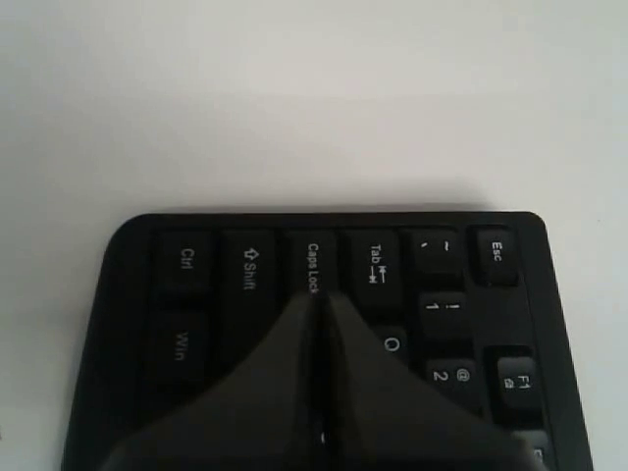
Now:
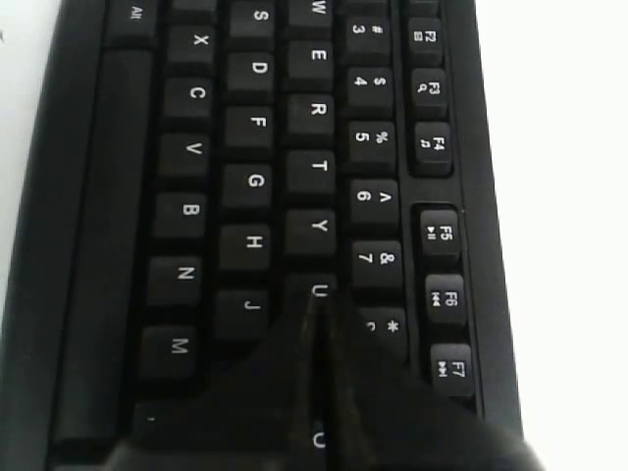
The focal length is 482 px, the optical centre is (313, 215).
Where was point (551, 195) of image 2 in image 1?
out of view
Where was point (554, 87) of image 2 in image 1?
out of view
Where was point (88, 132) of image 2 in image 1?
out of view
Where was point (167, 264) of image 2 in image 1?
out of view
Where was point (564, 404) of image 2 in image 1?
out of view
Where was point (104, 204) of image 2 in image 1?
out of view
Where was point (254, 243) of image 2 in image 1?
out of view
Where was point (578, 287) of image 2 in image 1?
out of view
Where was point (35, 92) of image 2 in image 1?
out of view
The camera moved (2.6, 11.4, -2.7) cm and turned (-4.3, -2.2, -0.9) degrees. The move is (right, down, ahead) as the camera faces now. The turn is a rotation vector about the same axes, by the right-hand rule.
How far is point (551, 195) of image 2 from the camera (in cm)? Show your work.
Match in image 1: out of view, so can't triangulate
Depth ≈ 17.3 cm
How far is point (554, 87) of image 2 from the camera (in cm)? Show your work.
Match in image 1: out of view, so can't triangulate
Depth ≈ 18.4 cm
